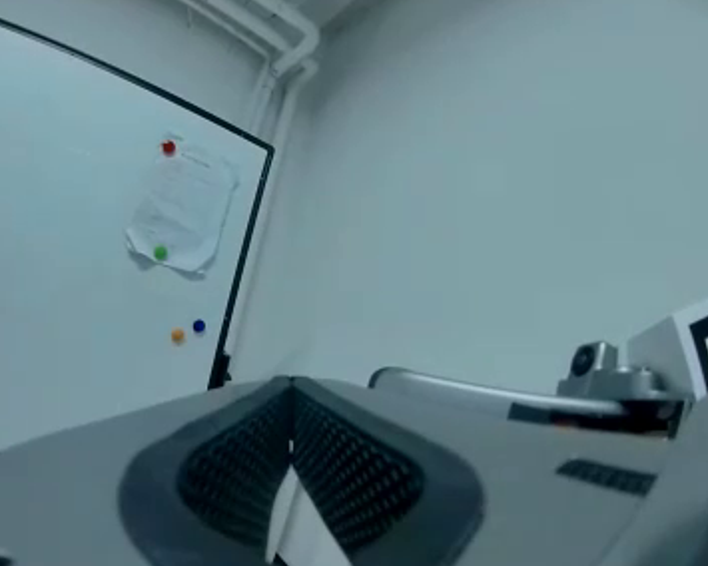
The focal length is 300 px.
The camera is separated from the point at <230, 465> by 7 cm.
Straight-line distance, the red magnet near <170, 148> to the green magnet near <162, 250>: 23 cm.
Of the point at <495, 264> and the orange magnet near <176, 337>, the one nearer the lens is the orange magnet near <176, 337>.
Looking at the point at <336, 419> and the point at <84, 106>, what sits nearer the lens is the point at <336, 419>.
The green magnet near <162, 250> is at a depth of 55 cm.
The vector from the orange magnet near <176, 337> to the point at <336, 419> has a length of 64 cm.
